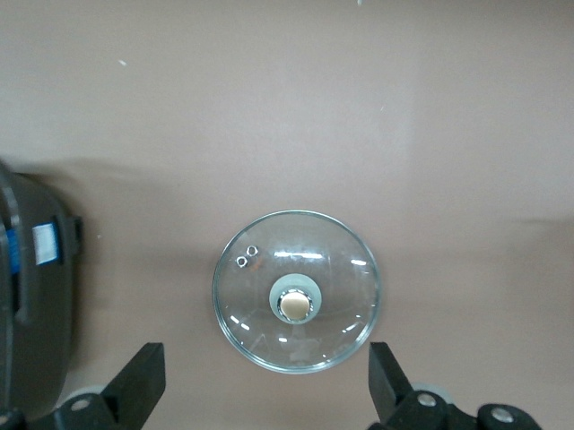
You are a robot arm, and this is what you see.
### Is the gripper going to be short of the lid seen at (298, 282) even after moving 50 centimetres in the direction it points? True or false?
False

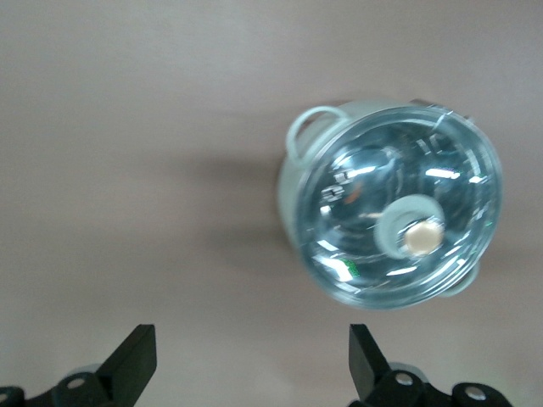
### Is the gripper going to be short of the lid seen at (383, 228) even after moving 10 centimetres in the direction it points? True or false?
True

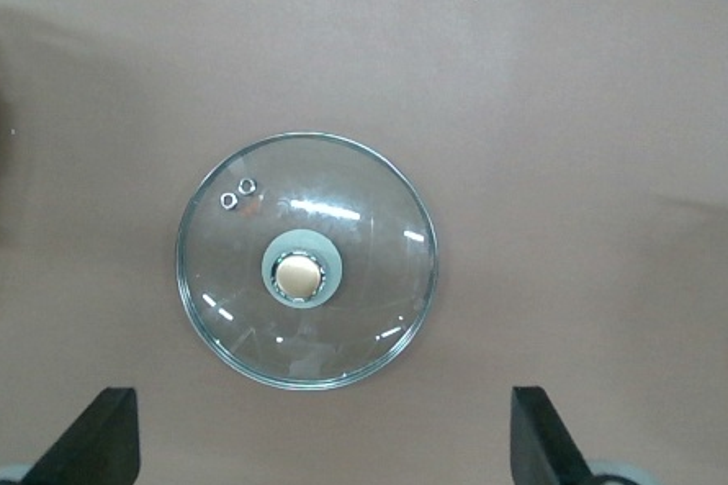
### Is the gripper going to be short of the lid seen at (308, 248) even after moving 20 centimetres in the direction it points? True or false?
True

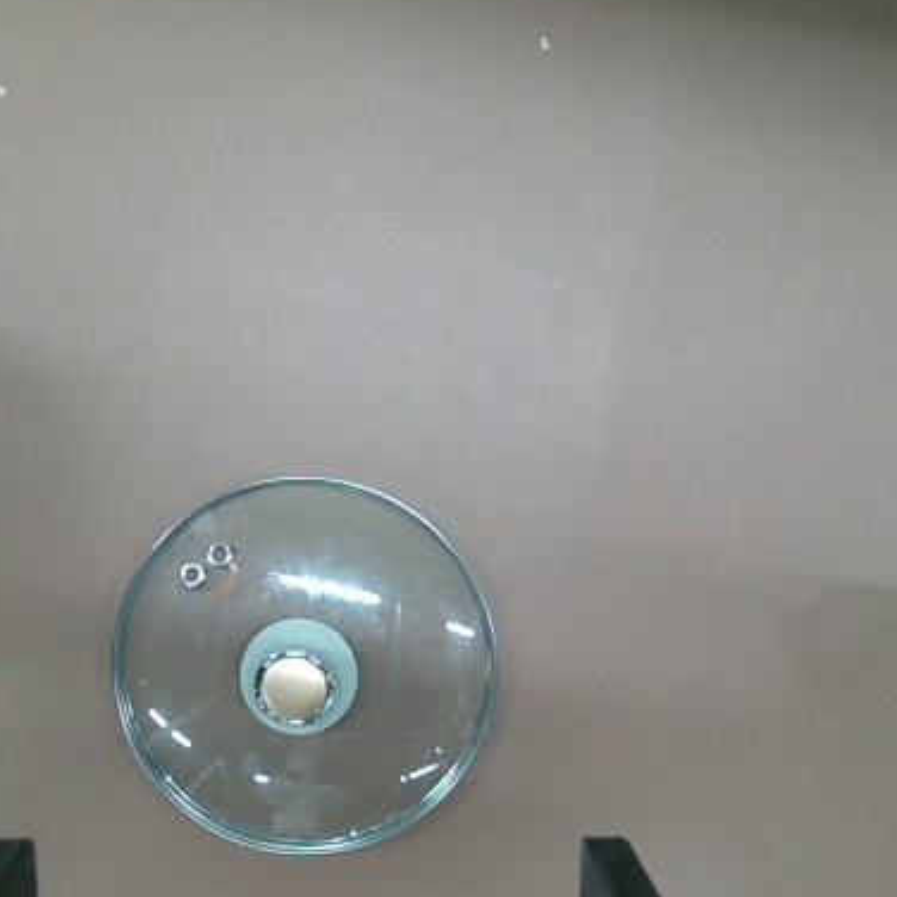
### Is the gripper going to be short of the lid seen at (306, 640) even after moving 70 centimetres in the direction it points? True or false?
False

